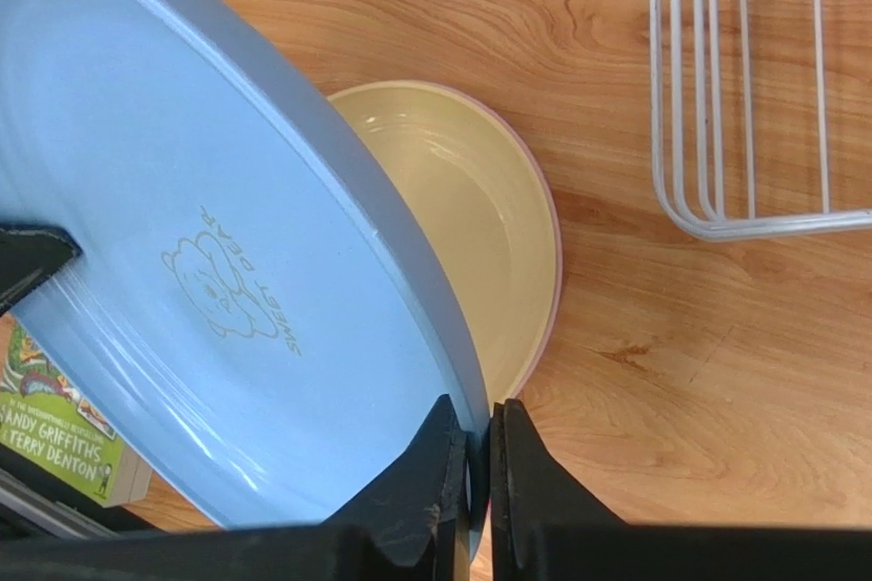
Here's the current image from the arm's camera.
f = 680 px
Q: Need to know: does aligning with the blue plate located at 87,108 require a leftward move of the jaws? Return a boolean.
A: True
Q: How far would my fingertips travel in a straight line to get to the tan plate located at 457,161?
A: Around 238 mm
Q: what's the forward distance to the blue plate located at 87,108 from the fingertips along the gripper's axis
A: Around 68 mm
